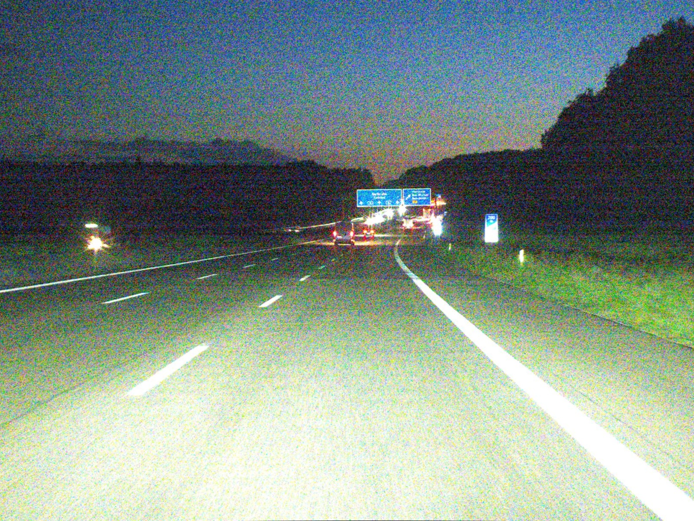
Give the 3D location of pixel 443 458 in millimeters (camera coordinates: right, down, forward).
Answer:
(685, 1388, 10509)

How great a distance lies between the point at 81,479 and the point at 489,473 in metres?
2.69

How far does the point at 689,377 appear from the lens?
16.9 metres

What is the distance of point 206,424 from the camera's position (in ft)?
40.1

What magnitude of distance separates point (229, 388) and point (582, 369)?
4794 millimetres

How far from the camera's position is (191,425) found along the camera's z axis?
40.0ft

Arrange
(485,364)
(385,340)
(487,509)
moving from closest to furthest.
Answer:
(487,509) < (485,364) < (385,340)

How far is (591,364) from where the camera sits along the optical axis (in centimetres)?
1858

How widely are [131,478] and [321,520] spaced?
1829 mm

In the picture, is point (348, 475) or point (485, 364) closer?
point (348, 475)

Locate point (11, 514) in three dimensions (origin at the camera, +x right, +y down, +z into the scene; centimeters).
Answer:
(-186, 140, 826)

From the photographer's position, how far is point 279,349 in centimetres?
2055

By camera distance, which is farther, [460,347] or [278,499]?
[460,347]

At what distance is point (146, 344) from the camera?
2119 cm

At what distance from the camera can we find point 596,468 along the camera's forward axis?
10.1 meters

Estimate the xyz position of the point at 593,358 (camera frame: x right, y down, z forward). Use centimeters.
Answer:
(323, 128, 1948)

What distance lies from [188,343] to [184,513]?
516 inches

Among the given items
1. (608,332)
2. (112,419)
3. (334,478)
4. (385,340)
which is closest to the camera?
(334,478)

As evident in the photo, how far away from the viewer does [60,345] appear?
20.7 m

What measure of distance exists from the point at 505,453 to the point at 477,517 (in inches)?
99.2

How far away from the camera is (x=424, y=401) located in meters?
14.2

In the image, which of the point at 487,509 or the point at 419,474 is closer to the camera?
the point at 487,509

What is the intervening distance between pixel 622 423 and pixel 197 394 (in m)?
4.25
